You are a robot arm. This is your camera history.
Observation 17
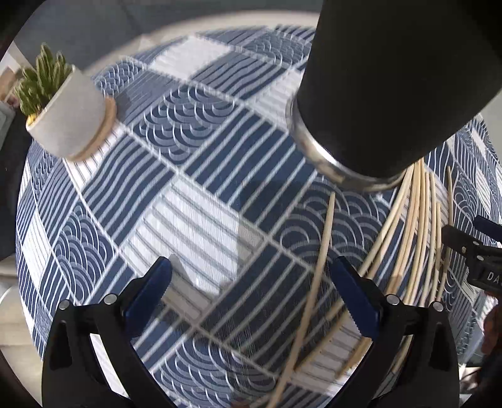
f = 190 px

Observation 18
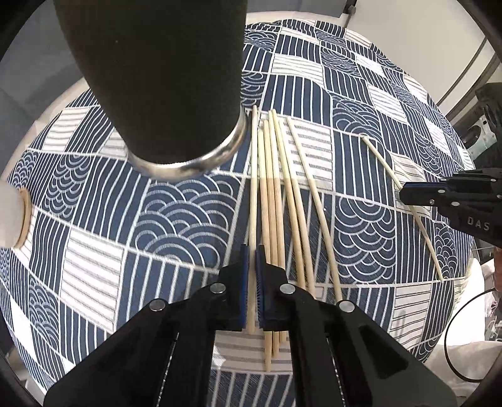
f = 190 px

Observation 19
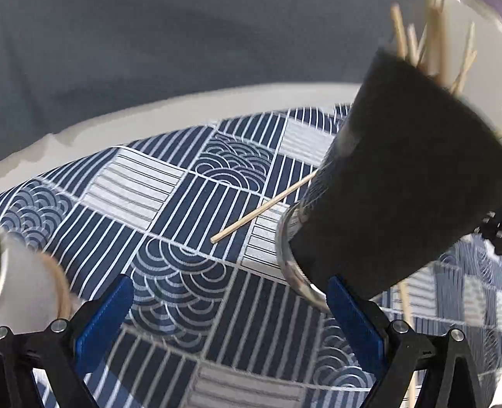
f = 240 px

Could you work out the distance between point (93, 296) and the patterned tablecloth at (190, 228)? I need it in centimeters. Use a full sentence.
The Euclidean distance from point (93, 296) to the patterned tablecloth at (190, 228) measures 9.5 centimeters.
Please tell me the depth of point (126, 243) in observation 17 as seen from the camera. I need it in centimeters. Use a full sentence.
In camera coordinates, point (126, 243) in observation 17 has a depth of 11.6 centimeters.
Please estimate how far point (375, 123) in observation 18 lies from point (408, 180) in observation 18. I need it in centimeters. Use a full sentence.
The vector from point (375, 123) in observation 18 to point (408, 180) in observation 18 has a length of 8.1 centimeters.
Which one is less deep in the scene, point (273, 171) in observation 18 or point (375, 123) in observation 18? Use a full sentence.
Checking point (273, 171) in observation 18 against point (375, 123) in observation 18, the one with less depth is point (273, 171) in observation 18.
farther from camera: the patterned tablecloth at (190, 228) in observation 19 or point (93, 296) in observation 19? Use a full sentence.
Checking the patterned tablecloth at (190, 228) in observation 19 against point (93, 296) in observation 19, the farther from the camera turns out to be the patterned tablecloth at (190, 228) in observation 19.
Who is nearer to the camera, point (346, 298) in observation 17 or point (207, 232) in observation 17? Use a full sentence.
Between point (346, 298) in observation 17 and point (207, 232) in observation 17, the lens is nearest to point (346, 298) in observation 17.
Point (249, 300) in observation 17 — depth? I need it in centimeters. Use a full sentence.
The distance between the lens and point (249, 300) in observation 17 is 10.8 centimeters.
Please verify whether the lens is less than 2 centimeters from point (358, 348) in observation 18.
No
